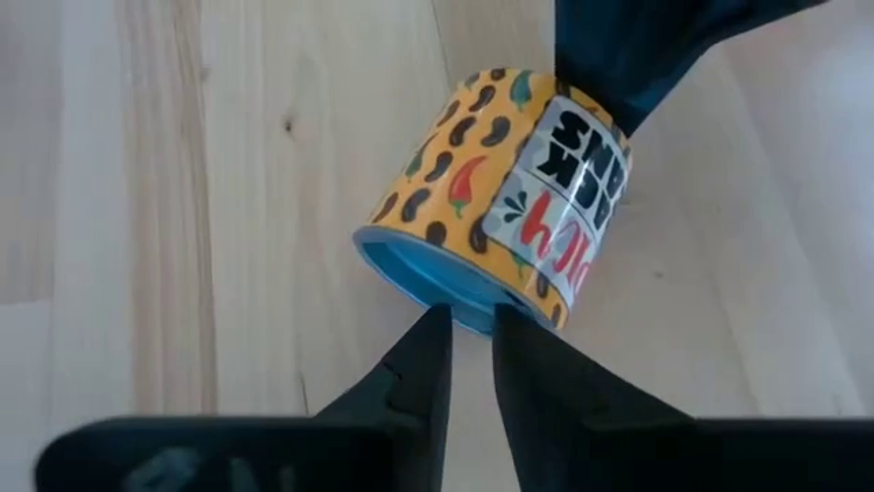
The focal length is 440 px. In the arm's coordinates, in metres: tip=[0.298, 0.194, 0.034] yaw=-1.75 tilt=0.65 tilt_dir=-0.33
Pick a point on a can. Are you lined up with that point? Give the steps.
Can: pixel (481, 234)
Going straight down, the gripper lands at: (448, 334)
Error right in the picture ≈ 0.001 m
Error up in the picture ≈ 0.019 m
Picture right, in the arm's axes = (cos(yaw), sin(yaw)) = (cos(-1.75), sin(-1.75)) = (-0.178, -0.984)
Picture up, in the arm's axes = (-sin(yaw), cos(yaw)) = (0.984, -0.178)
Move = error right × picture right + error up × picture up = 0.001 × (-0.178, -0.984) + 0.019 × (0.984, -0.178) = (0.019, -0.004) m
Target = tip + move = (0.298, 0.194) + (0.019, -0.004) = (0.317, 0.190) m
Distance to move = √(0.019² + (-0.004)²) = 0.019 m
Lined up (within 0.02 m)? 0.019 < 0.02, so yes
